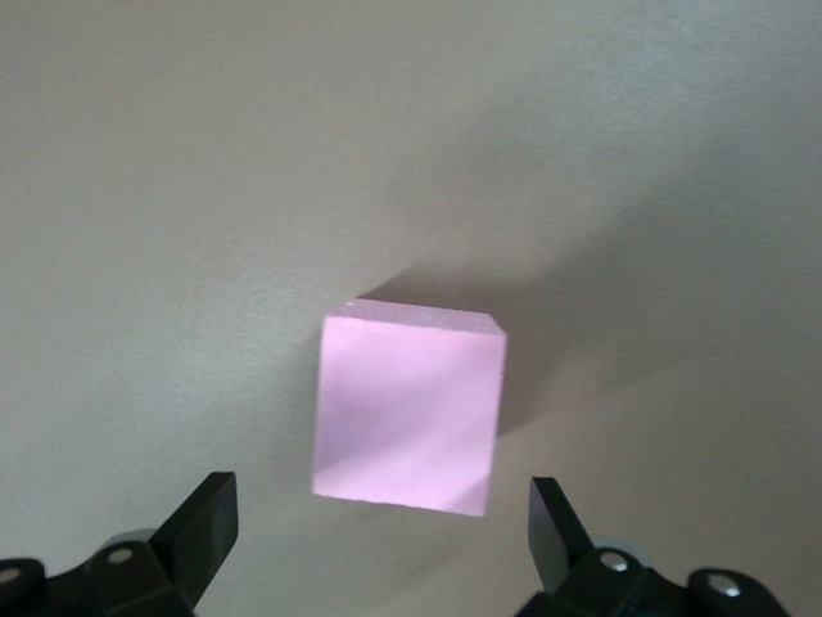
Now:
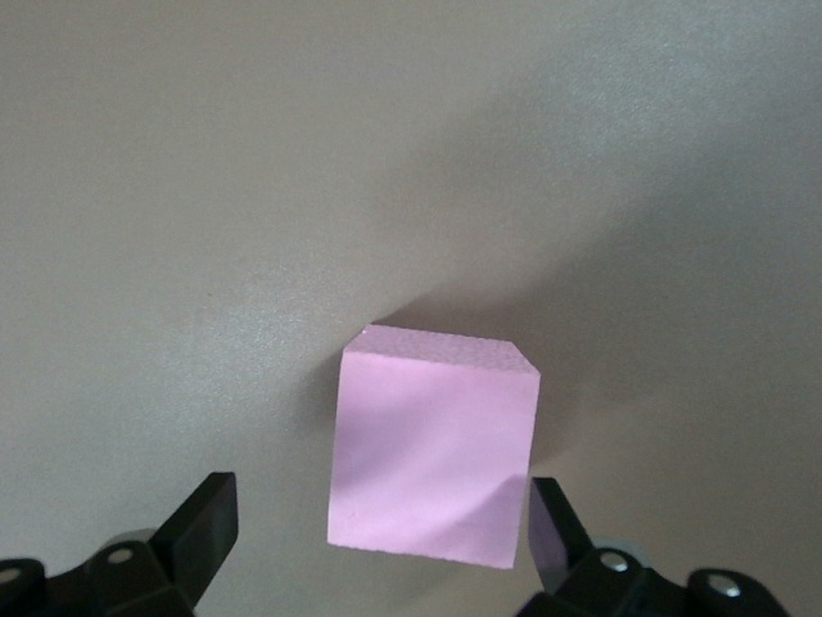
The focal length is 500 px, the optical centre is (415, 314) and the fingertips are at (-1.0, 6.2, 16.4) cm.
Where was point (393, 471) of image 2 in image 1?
[373, 426]
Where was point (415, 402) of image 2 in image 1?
[391, 362]
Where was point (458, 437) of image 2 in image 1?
[431, 394]
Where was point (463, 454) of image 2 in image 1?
[435, 410]
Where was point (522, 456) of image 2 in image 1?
[489, 413]
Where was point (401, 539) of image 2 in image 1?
[381, 489]
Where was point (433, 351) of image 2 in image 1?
[410, 318]
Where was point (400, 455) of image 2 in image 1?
[378, 411]
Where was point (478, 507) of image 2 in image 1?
[450, 460]
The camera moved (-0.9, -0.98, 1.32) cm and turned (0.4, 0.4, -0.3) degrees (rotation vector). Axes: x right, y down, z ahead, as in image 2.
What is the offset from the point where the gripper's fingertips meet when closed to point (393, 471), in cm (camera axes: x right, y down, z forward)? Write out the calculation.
In image 1: (373, 426)
Lens distortion: small
Corrected for the turn = (373, 426) rotated by (-0.4, -0.4, 0.3) degrees = (369, 430)
Shift in y = 430 − 471 = -41 px
Pixels from centre = 430 − 314 = 116 px
Depth = (focal length × move down − pixels from centre × move ahead) / shift = (500 × (-0.98) − 116 × 1.32) / (-41) = (-490 − 153.12) / (-41) = -643.12 / (-41) = 15.7 cm
Right of the camera = (x − centre x) × depth / focal length = (393 − 415) × 15.7 / 500 = -0.7 cm
Down from the camera = (y − centre y) × depth / focal length = (471 − 314) × 15.7 / 500 = 4.9 cm
Offset = (right, down, depth) − fingertips = (-0.7, 4.9, 15.7) − (-1.0, 6.2, 16.4) = (0.3, -1.3, -0.7) cm
Is that point where the fingertips would close? maybe
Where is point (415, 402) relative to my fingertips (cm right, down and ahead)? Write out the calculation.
In image 1: (391, 362)
Lens distortion: small
Corrected for the turn = (391, 362) rotated by (-0.4, -0.4, 0.3) degrees = (387, 365)
Shift in y = 365 − 402 = -37 px
Pixels from centre = 365 − 314 = 51 px
Depth = (focal length × move down − pixels from centre × move ahead) / shift = (500 × (-0.98) − 51 × 1.32) / (-37) = (-490 − 67.32) / (-37) = -557.32 / (-37) = 15.1 cm
Right of the camera = (x − centre x) × depth / focal length = (415 − 415) × 15.1 / 500 = 0.0 cm
Down from the camera = (y − centre y) × depth / focal length = (402 − 314) × 15.1 / 500 = 2.7 cm
Offset = (right, down, depth) − fingertips = (0.0, 2.7, 15.1) − (-1.0, 6.2, 16.4) = (1.0, -3.5, -1.3) cm
Is that point where the fingertips would close? no
